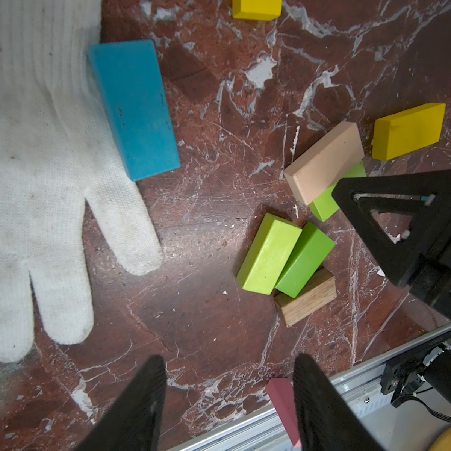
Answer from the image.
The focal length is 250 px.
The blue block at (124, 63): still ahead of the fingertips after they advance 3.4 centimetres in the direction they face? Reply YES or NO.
YES
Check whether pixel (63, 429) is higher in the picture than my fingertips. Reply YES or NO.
NO.
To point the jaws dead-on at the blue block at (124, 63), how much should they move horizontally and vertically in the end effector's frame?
In the tool frame, pointing the fingers straight at the blue block at (124, 63) calls for a shift of 5.0 centimetres left and 9.8 centimetres up.
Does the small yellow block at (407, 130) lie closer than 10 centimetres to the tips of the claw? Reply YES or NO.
NO
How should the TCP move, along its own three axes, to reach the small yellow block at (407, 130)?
It's 14.4 centimetres right, 5.9 centimetres up and 15.2 centimetres forward in the gripper's frame.
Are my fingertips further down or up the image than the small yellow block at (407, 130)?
In the image, the fingertips appear further down.
